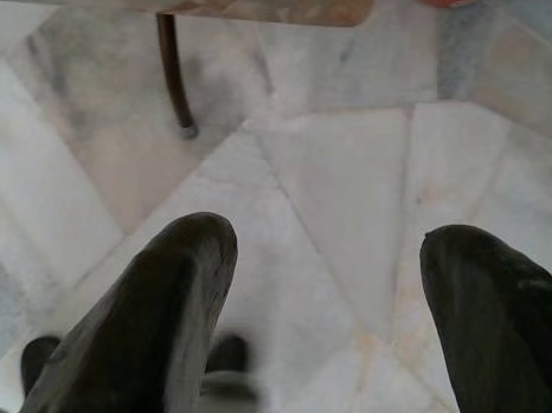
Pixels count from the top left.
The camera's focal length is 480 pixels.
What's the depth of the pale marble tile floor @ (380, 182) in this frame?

Roughly 27.5 inches

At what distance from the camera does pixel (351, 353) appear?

Roughly 26.5 inches

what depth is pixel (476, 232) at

Roughly 3.6 inches

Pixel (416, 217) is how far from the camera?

Roughly 27.4 inches

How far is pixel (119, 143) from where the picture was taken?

Roughly 27.4 inches

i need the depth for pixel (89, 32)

Roughly 27.9 inches

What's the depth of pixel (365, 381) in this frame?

Roughly 26.3 inches

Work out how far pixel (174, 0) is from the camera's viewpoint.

Roughly 17.6 inches

